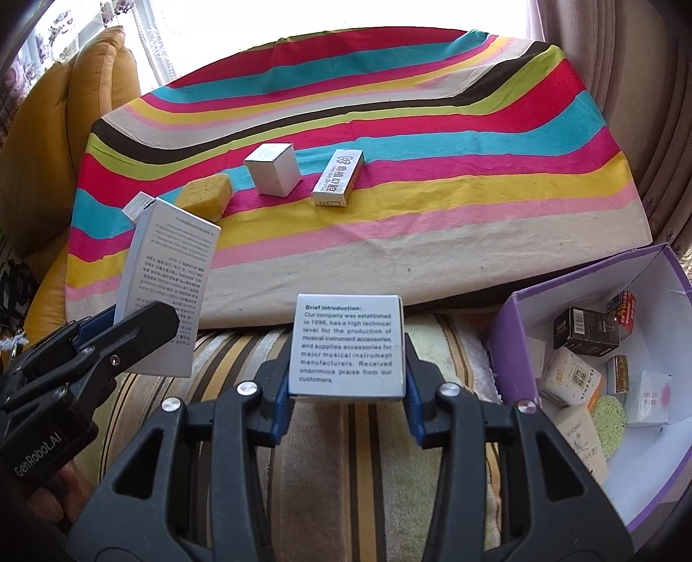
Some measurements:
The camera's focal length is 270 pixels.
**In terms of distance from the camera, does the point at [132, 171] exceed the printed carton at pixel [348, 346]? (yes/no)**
yes

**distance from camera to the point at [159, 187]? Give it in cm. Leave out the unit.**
34.0

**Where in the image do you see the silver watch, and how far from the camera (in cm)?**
no silver watch in this image

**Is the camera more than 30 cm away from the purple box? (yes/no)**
no

